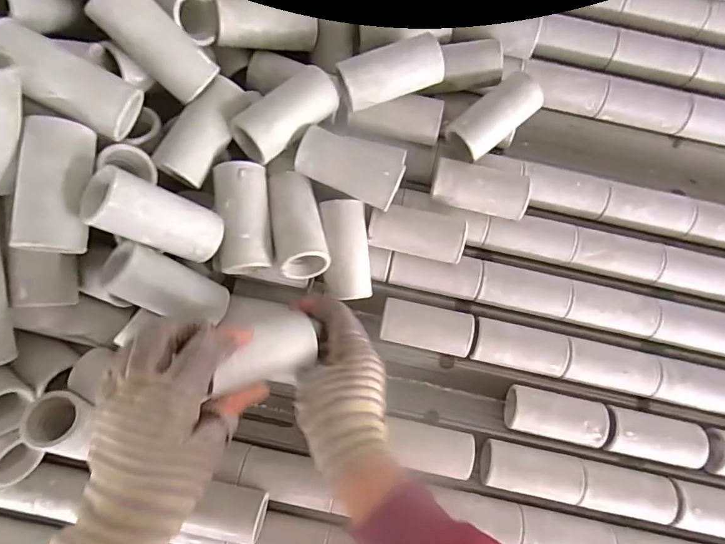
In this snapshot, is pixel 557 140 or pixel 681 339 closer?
pixel 681 339

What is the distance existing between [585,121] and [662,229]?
132 millimetres

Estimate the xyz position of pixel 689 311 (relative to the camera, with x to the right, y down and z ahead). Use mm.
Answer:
(294, 35, 399)

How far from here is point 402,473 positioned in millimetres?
293

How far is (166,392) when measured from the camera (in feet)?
0.89

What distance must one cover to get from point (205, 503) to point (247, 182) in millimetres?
251

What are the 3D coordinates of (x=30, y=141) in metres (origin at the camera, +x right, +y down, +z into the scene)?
(-0.209, -0.082, 0.301)

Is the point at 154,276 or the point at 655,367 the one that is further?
the point at 655,367

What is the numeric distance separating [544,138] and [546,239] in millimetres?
120

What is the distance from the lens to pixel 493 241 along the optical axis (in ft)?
1.39

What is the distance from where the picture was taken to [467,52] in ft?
1.32

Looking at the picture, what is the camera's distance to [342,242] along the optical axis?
0.39m

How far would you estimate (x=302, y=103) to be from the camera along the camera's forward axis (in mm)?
362

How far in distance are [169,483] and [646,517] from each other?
38.1cm

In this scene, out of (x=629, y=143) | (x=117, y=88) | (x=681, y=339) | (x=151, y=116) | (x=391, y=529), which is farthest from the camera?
(x=629, y=143)

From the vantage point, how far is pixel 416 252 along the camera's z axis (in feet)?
1.30

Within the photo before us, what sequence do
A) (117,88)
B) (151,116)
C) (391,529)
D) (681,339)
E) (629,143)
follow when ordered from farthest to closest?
1. (629,143)
2. (681,339)
3. (151,116)
4. (117,88)
5. (391,529)

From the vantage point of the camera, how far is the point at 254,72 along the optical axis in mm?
406

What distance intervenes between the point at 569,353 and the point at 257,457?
29.1cm

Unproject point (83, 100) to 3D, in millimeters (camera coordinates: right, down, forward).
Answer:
(-179, -110, 305)

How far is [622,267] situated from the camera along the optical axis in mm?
414

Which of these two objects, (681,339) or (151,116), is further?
(681,339)

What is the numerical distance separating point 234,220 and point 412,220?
14.6 cm
